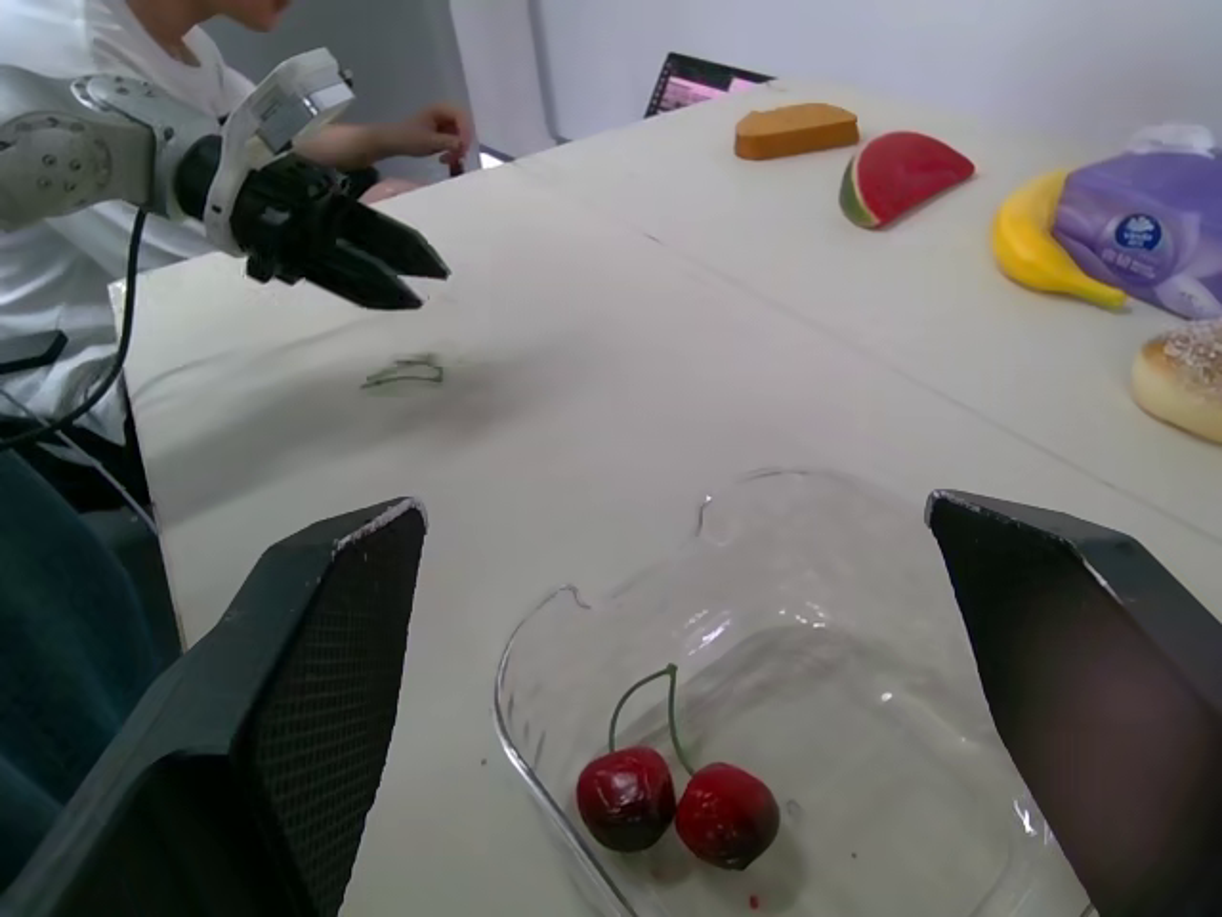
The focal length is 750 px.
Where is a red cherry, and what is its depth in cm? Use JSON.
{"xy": [728, 822], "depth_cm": 22.3}
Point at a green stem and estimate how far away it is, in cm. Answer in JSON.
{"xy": [673, 669], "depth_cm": 28.9}
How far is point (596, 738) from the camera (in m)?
0.271
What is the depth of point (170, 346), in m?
0.532
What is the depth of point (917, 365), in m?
0.424
